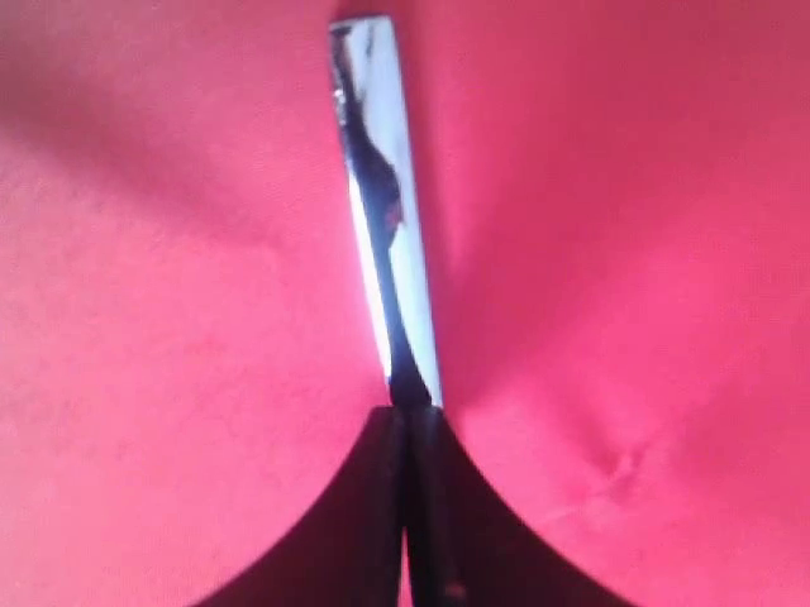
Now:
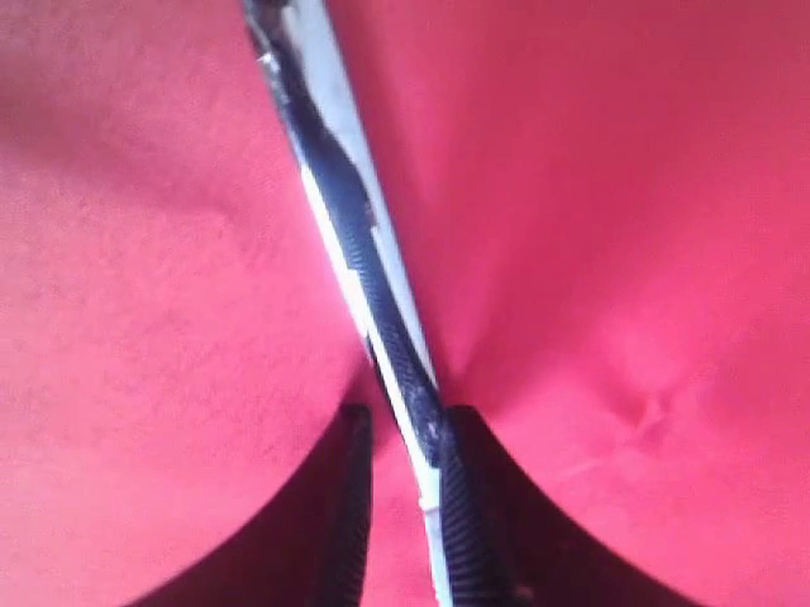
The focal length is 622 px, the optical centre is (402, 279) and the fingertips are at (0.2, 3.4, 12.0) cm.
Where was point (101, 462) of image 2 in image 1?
[123, 477]
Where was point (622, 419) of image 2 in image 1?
[596, 468]
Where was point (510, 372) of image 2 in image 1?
[501, 410]
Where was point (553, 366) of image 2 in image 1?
[539, 409]
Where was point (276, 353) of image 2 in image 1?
[300, 381]
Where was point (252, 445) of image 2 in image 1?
[262, 468]
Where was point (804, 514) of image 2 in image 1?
[754, 577]
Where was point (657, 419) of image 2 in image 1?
[628, 471]
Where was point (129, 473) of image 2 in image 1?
[145, 487]
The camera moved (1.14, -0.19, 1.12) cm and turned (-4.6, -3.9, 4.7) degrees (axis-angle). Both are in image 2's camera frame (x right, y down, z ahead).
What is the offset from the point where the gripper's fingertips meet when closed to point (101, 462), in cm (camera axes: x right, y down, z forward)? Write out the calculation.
Match in image 1: (123, 477)
Lens distortion: small
Corrected for the turn = (123, 477) rotated by (4.6, 3.9, -4.7) degrees = (192, 438)
Shift in x = 192 - 101 = 91 px
Pixels from centre = 192 - 402 = -210 px
Depth = (focal length · move right - pixels from centre · move ahead) / shift = (622 · 1.14 - (-210) · 1.12) / 91 = (709.08 - (-235.2)) / 91 = 944.28 / 91 = 10.4 cm
Right of the camera = (x - centre x) · depth / focal length = (101 - 402) · 10.4 / 622 = -5.0 cm
Down from the camera = (y - centre y) · depth / focal length = (462 - 279) · 10.4 / 622 = 3.1 cm
From the fingertips = (right, down, depth) - fingertips = (-5.0, 3.1, 10.4) - (0.2, 3.4, 12.0) = (-5.2, -0.3, -1.6) cm
If I closed now, would that point be between the fingertips? no
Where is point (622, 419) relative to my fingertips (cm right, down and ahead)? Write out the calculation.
Match in image 1: (596, 468)
Lens distortion: small
Corrected for the turn = (596, 468) rotated by (4.6, 3.9, -4.7) degrees = (652, 400)
Shift in x = 652 - 622 = 30 px
Pixels from centre = 652 - 402 = 250 px
Depth = (focal length · move right - pixels from centre · move ahead) / shift = (622 · 1.14 - 250 · 1.12) / 30 = (709.08 - 280) / 30 = 429.08 / 30 = 14.3 cm
Right of the camera = (x - centre x) · depth / focal length = (622 - 402) · 14.3 / 622 = 5.1 cm
Down from the camera = (y - centre y) · depth / focal length = (419 - 279) · 14.3 / 622 = 3.2 cm
From the fingertips = (right, down, depth) - fingertips = (5.1, 3.2, 14.3) - (0.2, 3.4, 12.0) = (4.9, -0.2, 2.3) cm
If I closed now, would that point be between the fingertips? no
